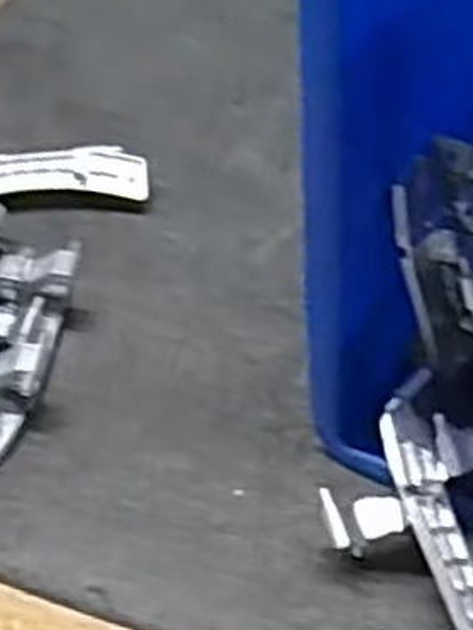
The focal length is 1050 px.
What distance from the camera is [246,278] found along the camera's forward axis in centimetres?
67.6

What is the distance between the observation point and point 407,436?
0.513 meters

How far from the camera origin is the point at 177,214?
728 millimetres

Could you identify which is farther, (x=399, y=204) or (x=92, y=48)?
(x=92, y=48)

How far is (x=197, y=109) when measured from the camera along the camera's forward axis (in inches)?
32.46

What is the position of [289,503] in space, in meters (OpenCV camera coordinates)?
(0.028, 0.099, 0.559)

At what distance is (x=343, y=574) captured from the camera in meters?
0.527

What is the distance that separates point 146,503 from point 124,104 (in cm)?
38.2

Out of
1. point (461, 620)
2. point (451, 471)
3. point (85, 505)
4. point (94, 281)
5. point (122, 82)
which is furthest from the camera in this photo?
point (122, 82)

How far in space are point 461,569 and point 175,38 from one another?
0.561 m

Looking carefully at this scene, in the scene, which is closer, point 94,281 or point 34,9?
point 94,281

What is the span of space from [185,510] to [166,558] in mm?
29

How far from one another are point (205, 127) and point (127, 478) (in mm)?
326

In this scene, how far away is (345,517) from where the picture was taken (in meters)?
0.501

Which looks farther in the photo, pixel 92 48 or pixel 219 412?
pixel 92 48

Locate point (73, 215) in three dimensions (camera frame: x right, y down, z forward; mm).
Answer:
(-109, -67, 715)

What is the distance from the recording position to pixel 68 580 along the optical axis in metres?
0.530

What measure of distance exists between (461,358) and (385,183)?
0.409ft

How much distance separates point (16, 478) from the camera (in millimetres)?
581

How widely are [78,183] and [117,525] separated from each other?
0.255m

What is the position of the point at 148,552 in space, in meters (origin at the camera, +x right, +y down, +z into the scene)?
(-0.043, 0.119, 0.541)

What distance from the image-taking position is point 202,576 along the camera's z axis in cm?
52.9

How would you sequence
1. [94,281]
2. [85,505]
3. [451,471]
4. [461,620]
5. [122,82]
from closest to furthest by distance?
[461,620] < [451,471] < [85,505] < [94,281] < [122,82]
